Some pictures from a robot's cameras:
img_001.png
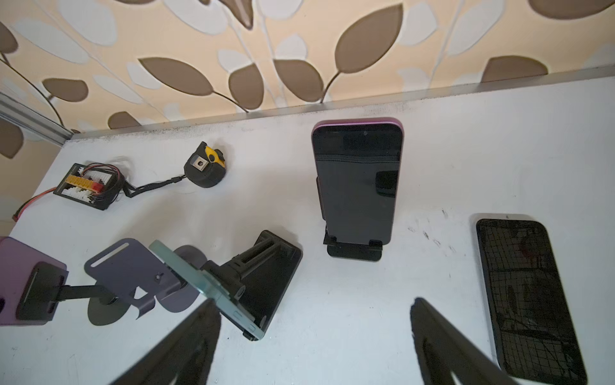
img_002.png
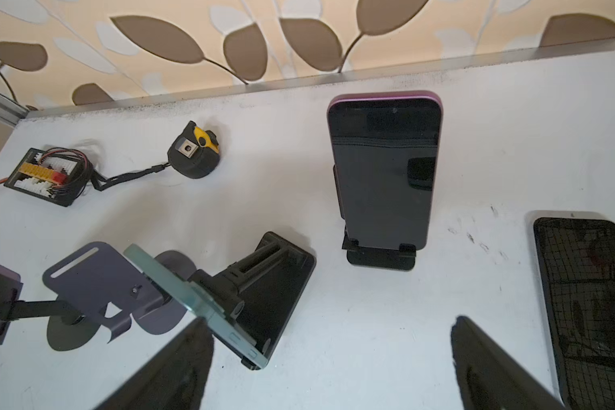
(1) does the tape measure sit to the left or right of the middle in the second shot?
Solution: Left
